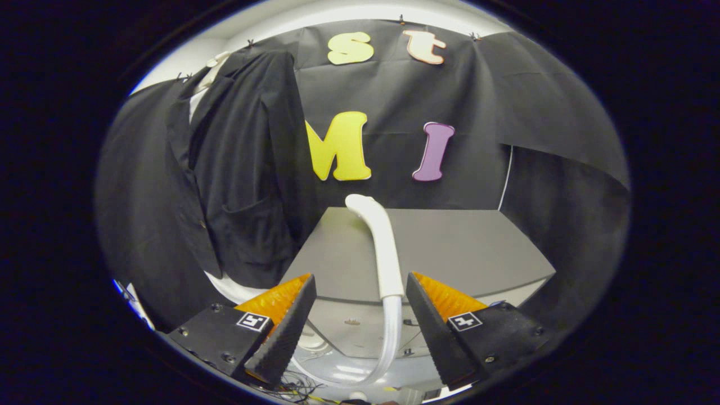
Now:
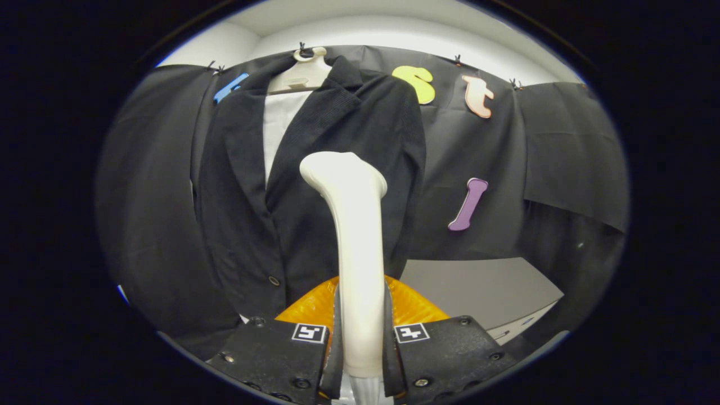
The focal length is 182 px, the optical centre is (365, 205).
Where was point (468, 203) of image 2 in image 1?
[432, 150]
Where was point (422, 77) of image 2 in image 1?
[358, 40]
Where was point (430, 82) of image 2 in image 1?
[367, 42]
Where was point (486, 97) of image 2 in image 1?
[435, 46]
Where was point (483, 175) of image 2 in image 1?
[446, 119]
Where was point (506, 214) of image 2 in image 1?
[484, 162]
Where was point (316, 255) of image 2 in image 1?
[221, 194]
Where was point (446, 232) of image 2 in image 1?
[413, 182]
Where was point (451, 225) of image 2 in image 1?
[416, 174]
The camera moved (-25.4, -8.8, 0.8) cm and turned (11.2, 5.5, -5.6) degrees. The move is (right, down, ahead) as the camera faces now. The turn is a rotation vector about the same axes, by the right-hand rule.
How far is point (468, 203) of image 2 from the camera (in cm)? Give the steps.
In image 1: (432, 150)
Lens distortion: too large to triangulate
Depth by eye ~ 75.4 cm
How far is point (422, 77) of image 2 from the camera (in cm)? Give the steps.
In image 1: (358, 40)
Lens distortion: too large to triangulate
Depth by eye ~ 59.7 cm
